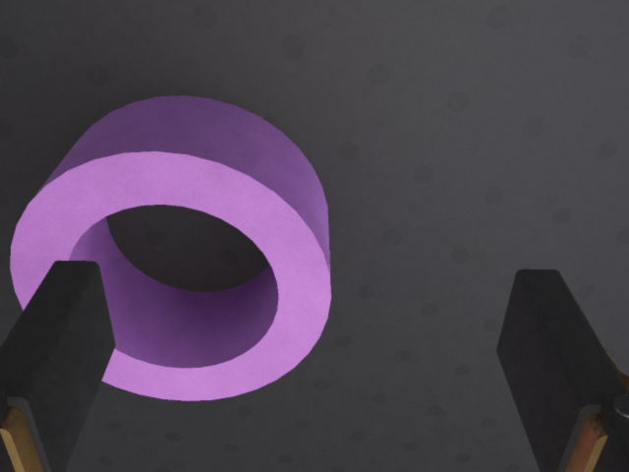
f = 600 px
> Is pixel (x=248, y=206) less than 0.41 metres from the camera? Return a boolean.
true
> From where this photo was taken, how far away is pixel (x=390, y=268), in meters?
0.272 metres
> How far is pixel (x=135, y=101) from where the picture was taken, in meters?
0.228 metres
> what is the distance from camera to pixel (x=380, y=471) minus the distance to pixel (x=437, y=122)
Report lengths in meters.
0.123 metres
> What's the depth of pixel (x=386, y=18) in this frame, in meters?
0.211 metres
